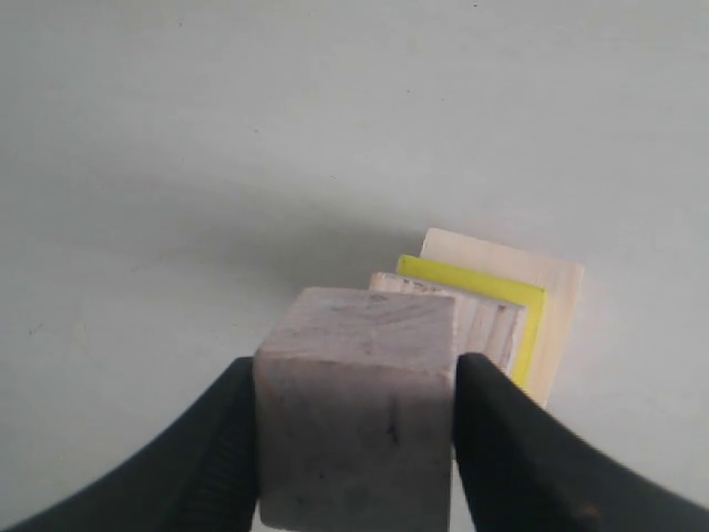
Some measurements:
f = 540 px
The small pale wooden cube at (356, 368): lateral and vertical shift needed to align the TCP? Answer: It needs 0.1 cm left and 1.9 cm up.
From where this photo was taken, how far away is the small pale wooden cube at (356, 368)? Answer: Depth: 9.8 cm.
